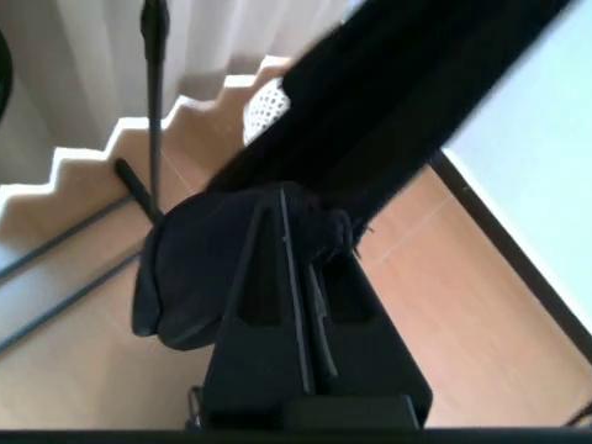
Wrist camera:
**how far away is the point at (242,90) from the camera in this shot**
around 58.5 in

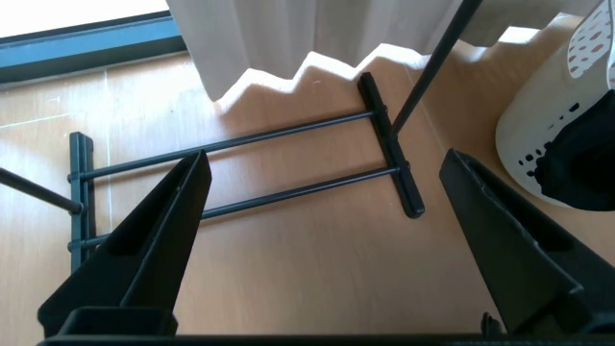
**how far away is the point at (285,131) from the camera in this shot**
around 32.5 in

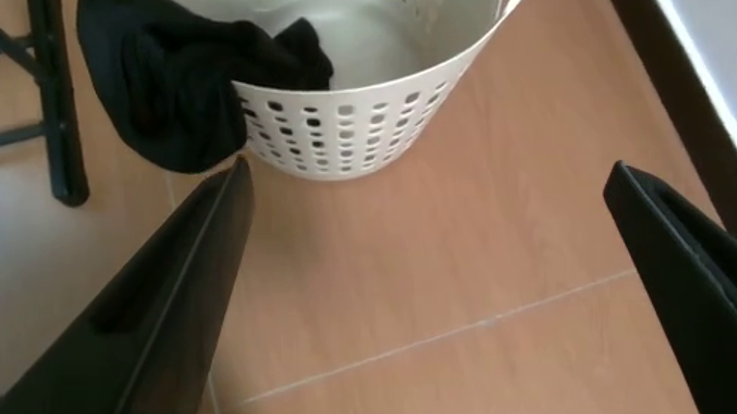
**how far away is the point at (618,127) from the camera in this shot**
around 31.8 in

